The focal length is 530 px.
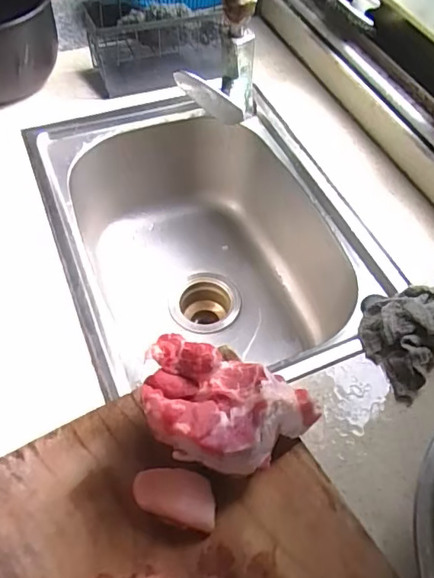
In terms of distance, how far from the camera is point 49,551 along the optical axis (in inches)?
15.53

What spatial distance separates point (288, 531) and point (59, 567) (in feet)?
0.549

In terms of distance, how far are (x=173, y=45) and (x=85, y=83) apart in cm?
14.5

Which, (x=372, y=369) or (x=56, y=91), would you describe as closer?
(x=372, y=369)

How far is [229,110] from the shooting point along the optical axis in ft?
2.401

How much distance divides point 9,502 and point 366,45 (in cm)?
73.6

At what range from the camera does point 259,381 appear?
15.81 inches

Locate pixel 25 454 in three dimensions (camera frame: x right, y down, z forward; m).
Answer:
(-0.150, 0.130, 0.431)

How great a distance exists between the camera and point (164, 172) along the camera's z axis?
0.841 m

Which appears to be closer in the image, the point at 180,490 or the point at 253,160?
the point at 180,490

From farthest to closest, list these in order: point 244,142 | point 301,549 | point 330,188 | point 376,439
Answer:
point 244,142 > point 330,188 > point 376,439 > point 301,549

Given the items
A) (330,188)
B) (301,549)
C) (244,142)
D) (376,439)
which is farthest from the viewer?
(244,142)

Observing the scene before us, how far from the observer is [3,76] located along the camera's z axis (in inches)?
27.41

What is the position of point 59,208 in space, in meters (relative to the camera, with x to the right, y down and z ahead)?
(-0.190, -0.098, 0.651)

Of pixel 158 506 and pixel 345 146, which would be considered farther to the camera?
pixel 345 146

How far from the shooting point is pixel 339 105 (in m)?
0.780

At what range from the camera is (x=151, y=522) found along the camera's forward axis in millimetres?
405

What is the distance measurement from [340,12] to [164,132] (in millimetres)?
315

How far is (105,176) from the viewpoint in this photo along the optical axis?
0.794 m

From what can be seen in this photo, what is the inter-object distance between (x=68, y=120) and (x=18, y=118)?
6.7cm

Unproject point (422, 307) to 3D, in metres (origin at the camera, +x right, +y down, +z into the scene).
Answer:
(0.209, 0.018, 0.525)

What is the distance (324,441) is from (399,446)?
71 millimetres

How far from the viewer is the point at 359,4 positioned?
2.468 feet
